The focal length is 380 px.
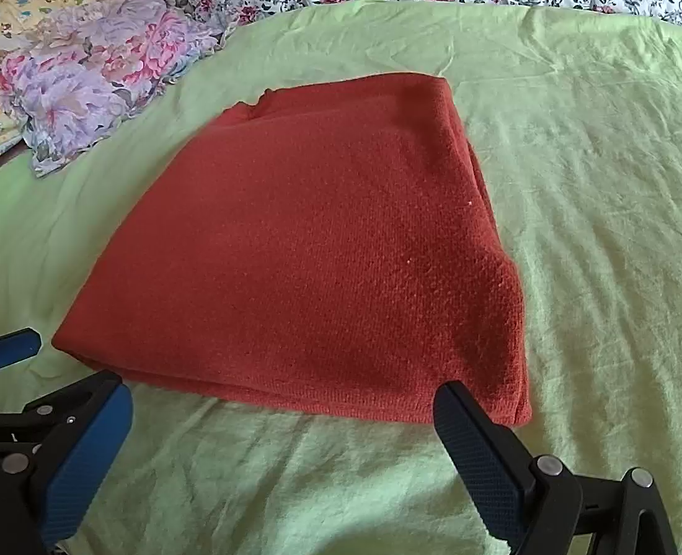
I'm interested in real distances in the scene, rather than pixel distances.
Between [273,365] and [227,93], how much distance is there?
1.397ft

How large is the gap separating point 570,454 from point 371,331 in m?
0.103

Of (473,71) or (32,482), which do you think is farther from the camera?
(473,71)

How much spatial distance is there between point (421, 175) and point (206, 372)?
0.144 metres

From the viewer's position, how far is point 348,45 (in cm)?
44.9

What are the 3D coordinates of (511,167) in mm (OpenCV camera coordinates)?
(127, -79, 255)

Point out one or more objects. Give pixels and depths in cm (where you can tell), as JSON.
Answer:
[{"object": "light green sheet", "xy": [625, 239]}, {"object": "crumpled pastel floral cloth", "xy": [98, 72], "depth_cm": 43.6}, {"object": "rust-red knit garment", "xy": [317, 264], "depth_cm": 16.9}]

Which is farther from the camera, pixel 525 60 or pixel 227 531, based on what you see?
pixel 525 60

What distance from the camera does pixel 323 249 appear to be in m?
0.173

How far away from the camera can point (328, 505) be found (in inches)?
5.19

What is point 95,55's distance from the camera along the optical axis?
0.431m

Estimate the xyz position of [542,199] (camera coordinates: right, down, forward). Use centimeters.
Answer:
(13.7, -5.1, 22.9)

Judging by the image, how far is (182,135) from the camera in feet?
1.322

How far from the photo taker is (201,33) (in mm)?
542

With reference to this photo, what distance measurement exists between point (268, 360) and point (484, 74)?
0.373 m

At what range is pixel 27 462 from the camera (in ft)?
0.177

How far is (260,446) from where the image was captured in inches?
6.03

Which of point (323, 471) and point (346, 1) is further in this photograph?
point (346, 1)
